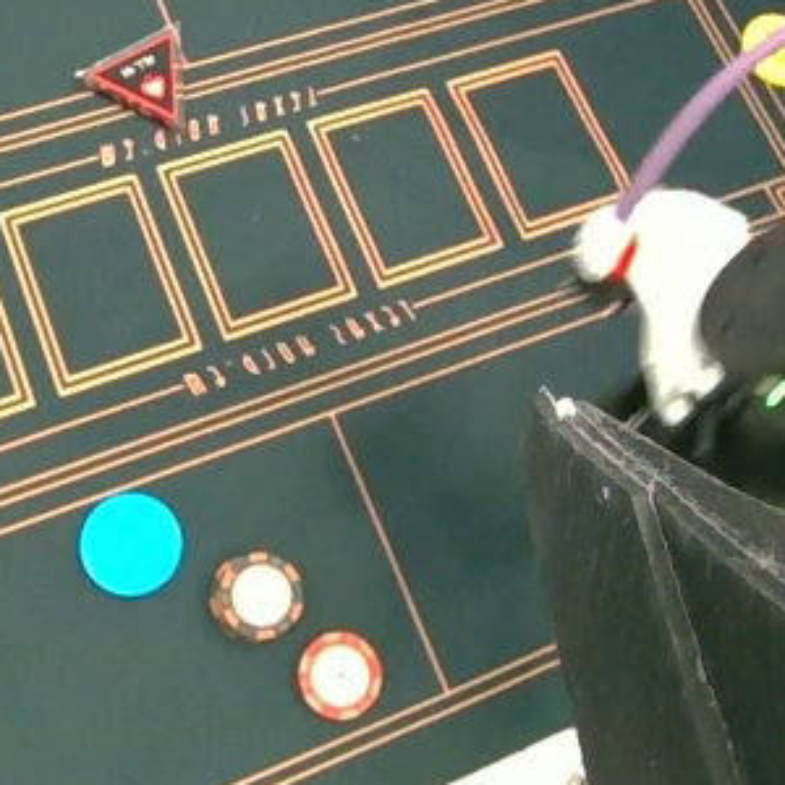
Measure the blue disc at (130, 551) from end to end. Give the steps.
Actual size ~ 5.1 cm
Edge pixels: (130, 493), (130, 597)
Size in the image = 597 - 493 = 104 px
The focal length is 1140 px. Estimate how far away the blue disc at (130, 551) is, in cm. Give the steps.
Depth = focal length * actual size / size in the image = 1140 * 5.1 / 104 = 55.9 cm
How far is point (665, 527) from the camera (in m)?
0.104
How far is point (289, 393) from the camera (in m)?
0.602
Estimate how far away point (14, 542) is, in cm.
55.8
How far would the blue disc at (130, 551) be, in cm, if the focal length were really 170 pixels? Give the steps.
Depth = focal length * actual size / size in the image = 170 * 5.1 / 104 = 8.3 cm
